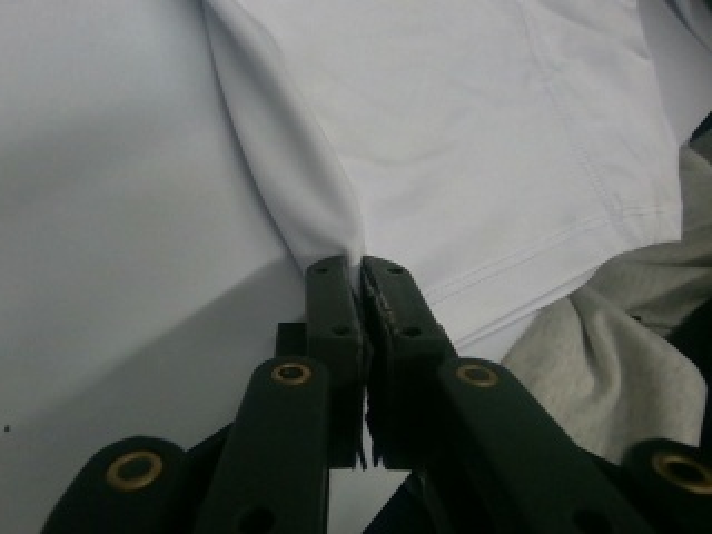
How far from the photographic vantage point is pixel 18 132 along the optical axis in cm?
9.6

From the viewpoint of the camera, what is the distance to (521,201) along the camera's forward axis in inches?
6.36

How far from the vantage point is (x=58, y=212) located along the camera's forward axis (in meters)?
0.10

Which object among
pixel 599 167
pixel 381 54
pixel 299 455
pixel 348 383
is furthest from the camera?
pixel 599 167

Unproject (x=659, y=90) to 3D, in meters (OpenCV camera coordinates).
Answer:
(0.136, -0.080, 0.229)

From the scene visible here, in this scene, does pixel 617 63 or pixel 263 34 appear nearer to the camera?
pixel 263 34

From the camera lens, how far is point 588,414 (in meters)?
0.25

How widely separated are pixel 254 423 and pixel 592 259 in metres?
0.14

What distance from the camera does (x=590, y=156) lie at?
187 millimetres

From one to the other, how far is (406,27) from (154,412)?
139 mm

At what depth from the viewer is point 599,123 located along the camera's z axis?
19.6 cm

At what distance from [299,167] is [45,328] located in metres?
0.06

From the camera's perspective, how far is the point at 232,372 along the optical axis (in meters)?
0.10

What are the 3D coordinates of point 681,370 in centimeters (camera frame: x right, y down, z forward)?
(15.7, 5.0, 24.8)

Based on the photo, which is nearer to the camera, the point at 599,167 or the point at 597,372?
the point at 599,167

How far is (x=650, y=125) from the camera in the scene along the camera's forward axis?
21.3cm

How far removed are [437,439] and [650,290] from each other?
306 mm
